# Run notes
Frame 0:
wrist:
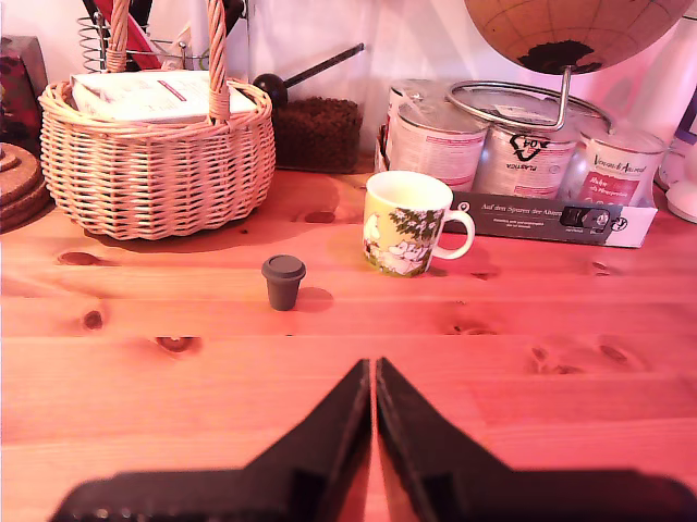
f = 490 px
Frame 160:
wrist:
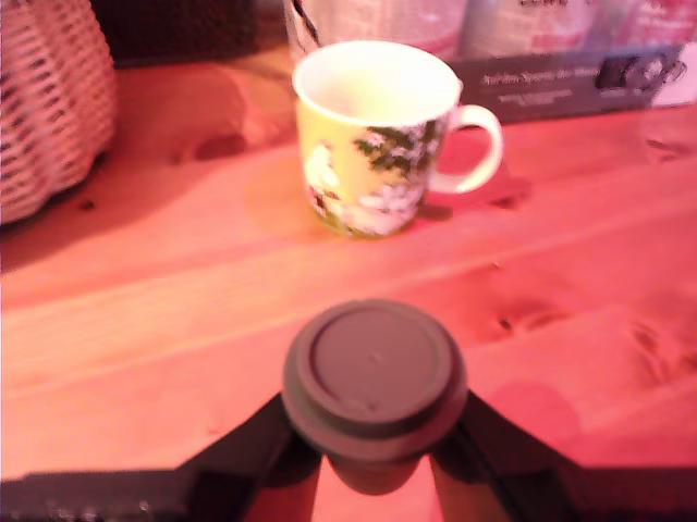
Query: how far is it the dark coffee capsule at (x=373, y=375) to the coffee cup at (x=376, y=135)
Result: ~15.5cm
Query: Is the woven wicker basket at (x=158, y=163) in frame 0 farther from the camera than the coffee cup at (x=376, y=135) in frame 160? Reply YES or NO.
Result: YES
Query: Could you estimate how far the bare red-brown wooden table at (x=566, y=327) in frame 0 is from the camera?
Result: ~44.3cm
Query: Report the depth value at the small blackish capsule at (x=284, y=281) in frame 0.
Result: ~38.8cm
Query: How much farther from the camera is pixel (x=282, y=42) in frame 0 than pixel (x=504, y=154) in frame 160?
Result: 31.6cm
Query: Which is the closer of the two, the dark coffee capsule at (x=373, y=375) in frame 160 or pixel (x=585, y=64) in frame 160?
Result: the dark coffee capsule at (x=373, y=375) in frame 160
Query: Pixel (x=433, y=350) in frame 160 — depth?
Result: ~9.3cm
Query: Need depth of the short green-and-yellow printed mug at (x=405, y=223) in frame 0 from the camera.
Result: ~43.9cm
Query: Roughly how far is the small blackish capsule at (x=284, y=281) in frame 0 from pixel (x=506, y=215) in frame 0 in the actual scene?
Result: ~28.8cm
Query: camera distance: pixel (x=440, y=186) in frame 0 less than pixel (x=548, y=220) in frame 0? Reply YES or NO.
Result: YES
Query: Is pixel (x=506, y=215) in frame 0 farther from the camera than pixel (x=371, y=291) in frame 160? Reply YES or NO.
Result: YES
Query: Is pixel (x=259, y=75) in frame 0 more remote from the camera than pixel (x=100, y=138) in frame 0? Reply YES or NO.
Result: YES
